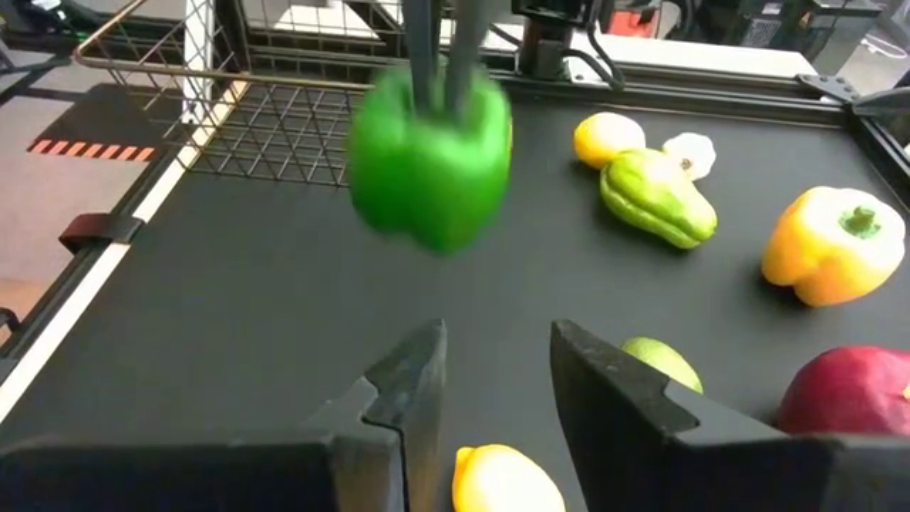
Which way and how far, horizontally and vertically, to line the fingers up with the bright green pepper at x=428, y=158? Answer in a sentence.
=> That's 0.022 metres to the left and 0.029 metres up.
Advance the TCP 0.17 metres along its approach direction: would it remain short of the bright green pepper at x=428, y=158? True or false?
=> False.
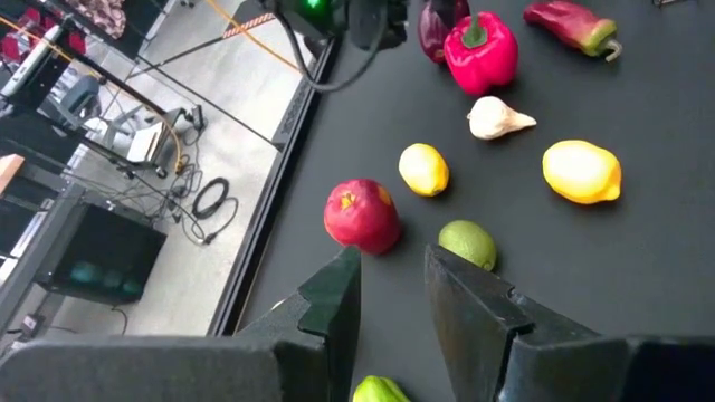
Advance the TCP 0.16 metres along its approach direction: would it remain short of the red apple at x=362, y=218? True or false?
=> True.
